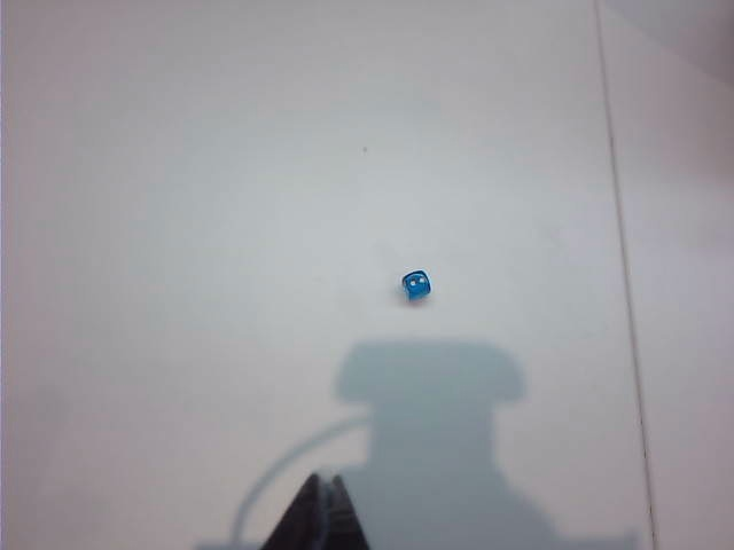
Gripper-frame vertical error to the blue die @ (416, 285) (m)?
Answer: It's 0.059 m down.
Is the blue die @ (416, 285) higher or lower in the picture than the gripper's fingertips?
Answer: The blue die @ (416, 285) is higher in the picture.
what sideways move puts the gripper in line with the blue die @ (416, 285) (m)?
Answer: It's 0.027 m to the right.
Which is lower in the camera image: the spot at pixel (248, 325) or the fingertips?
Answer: The fingertips are lower in the camera image.
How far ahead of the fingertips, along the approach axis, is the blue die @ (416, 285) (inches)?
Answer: Roughly 6.1 in ahead of the tips.
